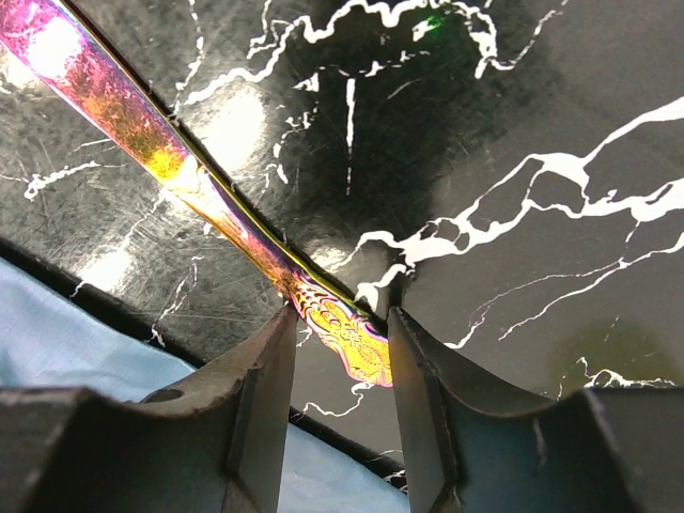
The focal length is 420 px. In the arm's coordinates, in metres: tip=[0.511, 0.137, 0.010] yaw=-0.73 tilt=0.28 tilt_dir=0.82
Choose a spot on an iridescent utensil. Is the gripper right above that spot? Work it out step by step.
Iridescent utensil: at (44, 32)
Going straight down, the gripper lands at: (341, 315)
Gap right in the picture ≈ -0.069 m
Gap up in the picture ≈ 0.090 m
Picture right, in the arm's axes = (cos(yaw), sin(yaw)) = (cos(-0.73), sin(-0.73)) = (0.745, -0.667)
Picture up, in the arm's axes = (-sin(yaw), cos(yaw)) = (0.667, 0.745)
Move = gap right · picture right + gap up · picture up = -0.069 · (0.745, -0.667) + 0.090 · (0.667, 0.745) = (0.009, 0.113) m
Goal = tip + move = (0.511, 0.137) + (0.009, 0.113) = (0.520, 0.250) m
Distance to move = √(0.009² + 0.113²) = 0.113 m
Lined up (within 0.02 m)? 0.113 ≥ 0.02, so no
